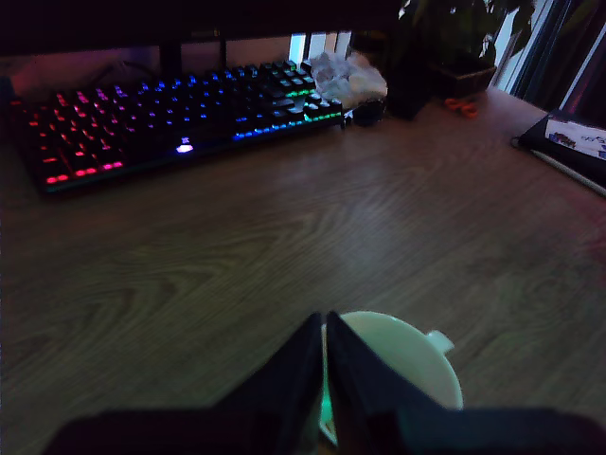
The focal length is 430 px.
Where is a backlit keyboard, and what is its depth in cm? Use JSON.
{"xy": [91, 135], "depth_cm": 40.5}
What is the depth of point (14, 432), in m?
0.244
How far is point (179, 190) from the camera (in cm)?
42.5
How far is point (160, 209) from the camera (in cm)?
40.0
